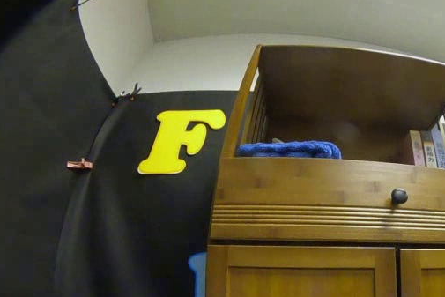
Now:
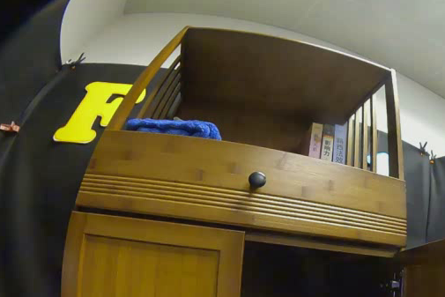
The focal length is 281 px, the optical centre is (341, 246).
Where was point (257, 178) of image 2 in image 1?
[398, 194]
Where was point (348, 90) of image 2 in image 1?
[436, 94]
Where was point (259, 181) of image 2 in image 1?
[401, 197]
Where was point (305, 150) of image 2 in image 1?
[408, 158]
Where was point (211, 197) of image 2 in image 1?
[357, 217]
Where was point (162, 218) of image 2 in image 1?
[310, 242]
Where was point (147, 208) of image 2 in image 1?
[293, 234]
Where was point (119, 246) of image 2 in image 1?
[268, 274]
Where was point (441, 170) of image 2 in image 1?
out of view
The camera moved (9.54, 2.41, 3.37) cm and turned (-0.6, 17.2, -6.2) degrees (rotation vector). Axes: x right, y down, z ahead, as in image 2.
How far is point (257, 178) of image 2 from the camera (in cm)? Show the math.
Match in image 1: (398, 194)
Lens distortion: too large to triangulate
Estimated depth ~ 40.5 cm
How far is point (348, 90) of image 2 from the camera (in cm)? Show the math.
Match in image 1: (436, 94)
Lens distortion: too large to triangulate
Estimated depth ~ 75.4 cm
